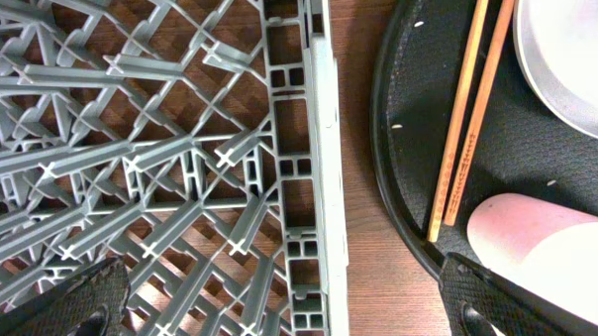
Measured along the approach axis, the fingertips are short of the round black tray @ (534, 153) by 14.7 cm.
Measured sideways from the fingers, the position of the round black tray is 18.7 cm to the right.
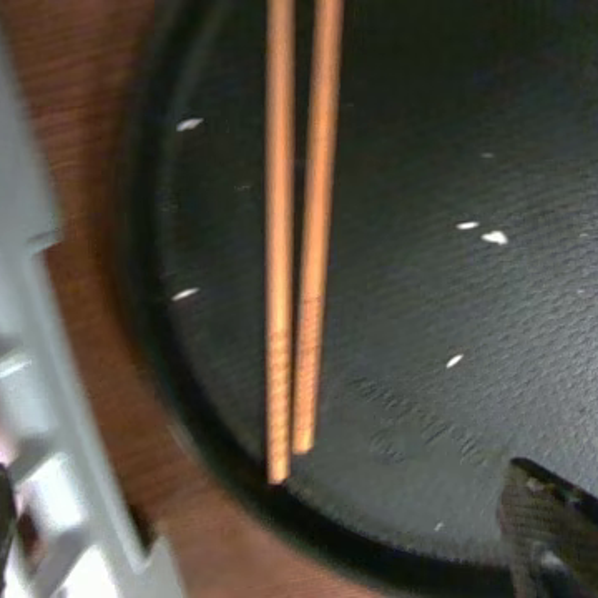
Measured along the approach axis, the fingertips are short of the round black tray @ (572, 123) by 16.3 cm.
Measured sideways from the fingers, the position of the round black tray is 13.0 cm to the right.
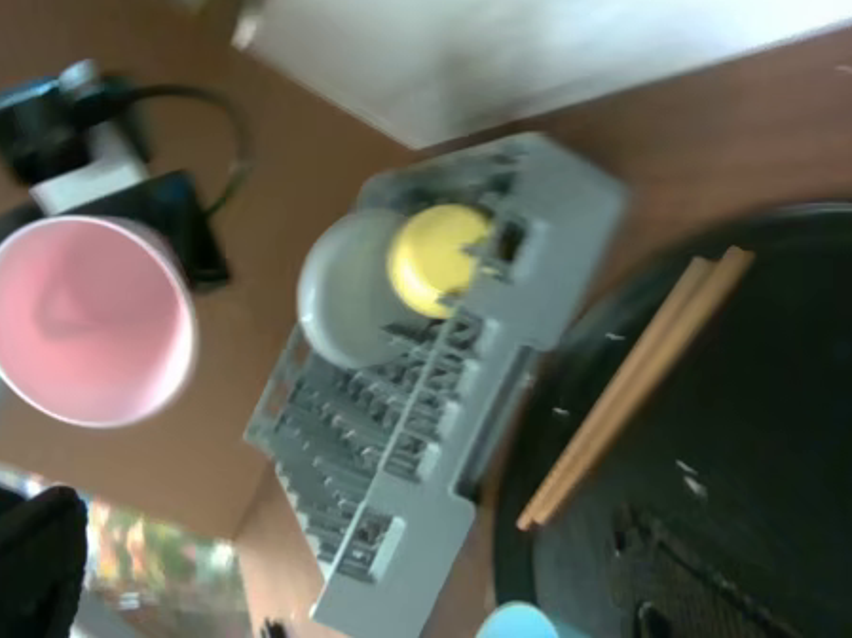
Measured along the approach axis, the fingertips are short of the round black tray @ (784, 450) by 19.7 cm.
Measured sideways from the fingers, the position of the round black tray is 23.9 cm to the right.
